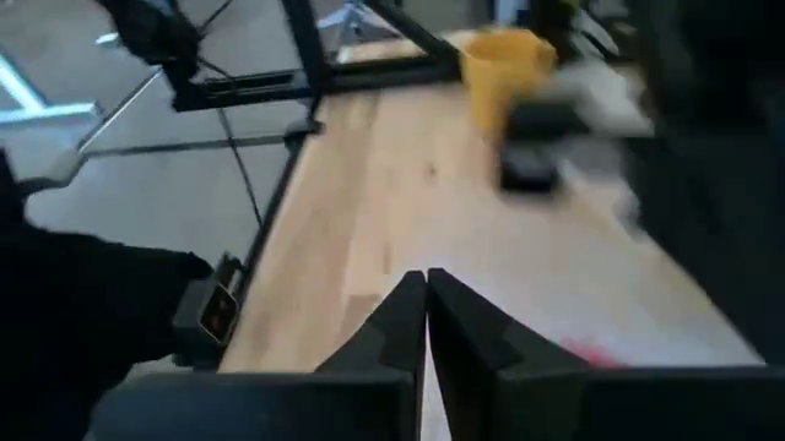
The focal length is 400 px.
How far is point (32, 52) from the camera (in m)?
2.641
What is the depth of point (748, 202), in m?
0.130
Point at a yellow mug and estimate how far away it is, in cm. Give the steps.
Location: (510, 71)
Edges: (470, 104), (531, 32)
Size in the image = sqrt((531 - 470)^2 + (104 - 32)^2) = 94 px
Physical size: about 11.2 cm
Depth = focal length * physical size / size in the image = 400 * 11.2 / 94 = 47.7 cm
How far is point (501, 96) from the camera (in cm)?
48.3
